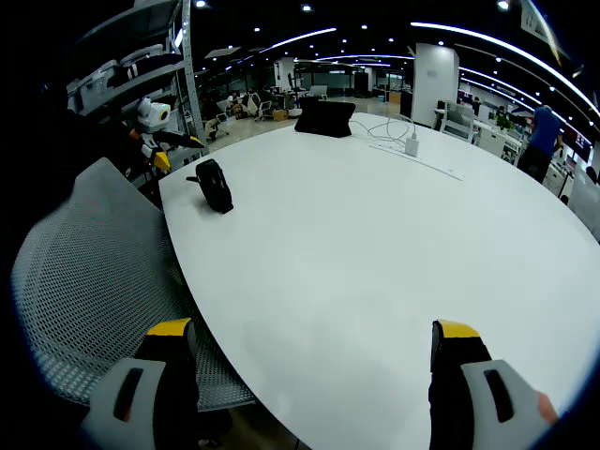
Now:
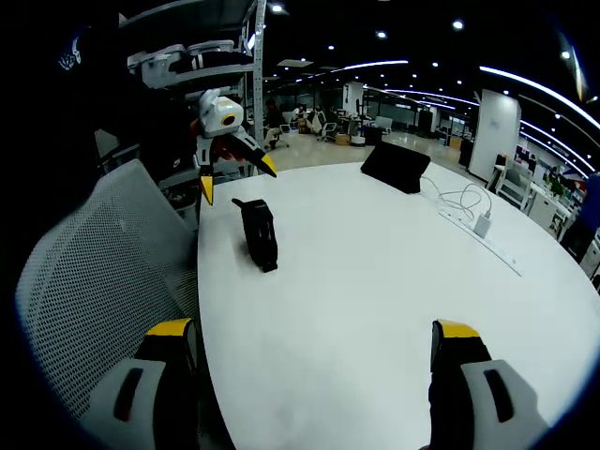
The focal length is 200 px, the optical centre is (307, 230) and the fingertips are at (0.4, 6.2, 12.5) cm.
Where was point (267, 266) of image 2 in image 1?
[225, 209]
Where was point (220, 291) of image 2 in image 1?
[188, 238]
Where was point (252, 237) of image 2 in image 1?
[208, 187]
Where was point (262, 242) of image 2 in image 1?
[217, 191]
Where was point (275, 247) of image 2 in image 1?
[228, 192]
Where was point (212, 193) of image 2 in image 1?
[168, 164]
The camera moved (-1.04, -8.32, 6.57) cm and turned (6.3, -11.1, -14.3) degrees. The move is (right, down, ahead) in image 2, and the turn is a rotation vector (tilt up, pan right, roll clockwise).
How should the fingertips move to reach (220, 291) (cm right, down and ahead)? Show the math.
Same point in image 1: (188, 238)
Lens distortion: too large to triangulate
Depth by eye ≈ 26.5 cm
Right of the camera ≈ -12.7 cm
Down from the camera ≈ 8.9 cm
From the fingertips = (right, down, depth) - fingertips = (-12.7, 8.9, 26.5) - (0.4, 6.2, 12.5) = (-13.1, 2.7, 14.0) cm
Between the fingers? no
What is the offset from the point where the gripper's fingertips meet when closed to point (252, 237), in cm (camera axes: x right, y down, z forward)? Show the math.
Same point in image 1: (208, 187)
Lens distortion: too large to triangulate
Depth by eye ≈ 29.3 cm
Right of the camera = (x - centre x) × depth / focal length = (252 - 307) × 29.3 / 200 = -8.1 cm
Down from the camera = (y - centre y) × depth / focal length = (237 - 230) × 29.3 / 200 = 1.0 cm
From the fingertips = (right, down, depth) - fingertips = (-8.1, 1.0, 29.3) - (0.4, 6.2, 12.5) = (-8.5, -5.2, 16.8) cm
Between the fingers? no
